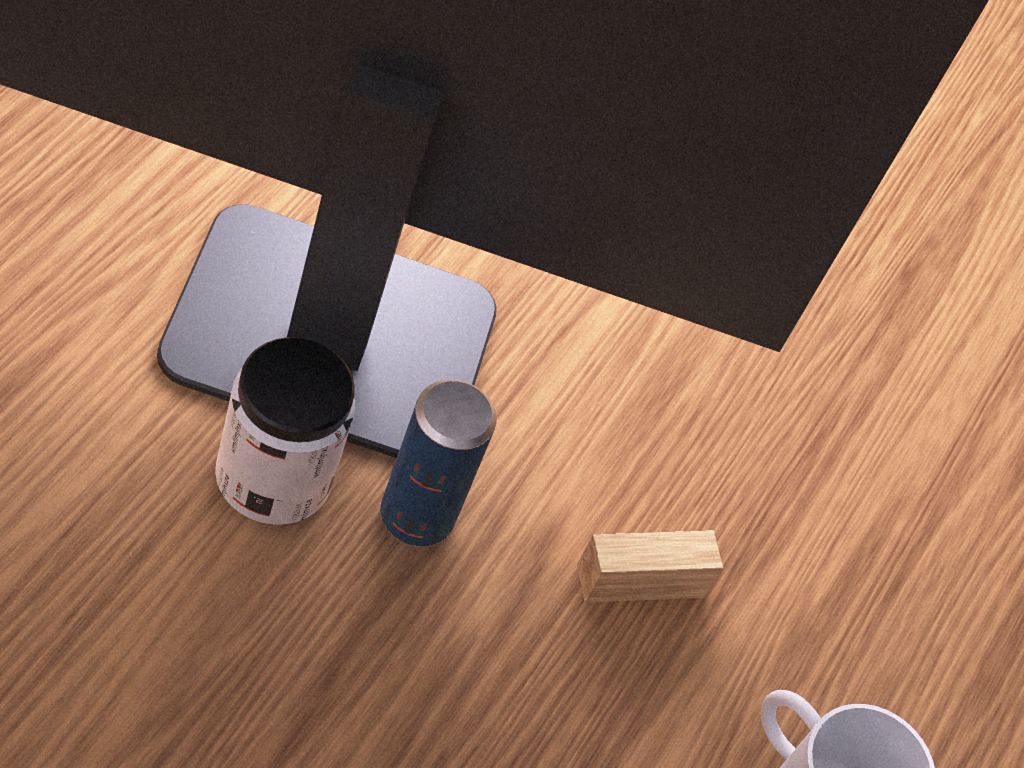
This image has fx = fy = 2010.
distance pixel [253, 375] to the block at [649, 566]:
30 cm.
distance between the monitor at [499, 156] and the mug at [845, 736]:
44 cm.
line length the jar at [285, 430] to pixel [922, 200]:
66 cm.
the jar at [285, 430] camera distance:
126 cm.
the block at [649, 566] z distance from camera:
136 cm.
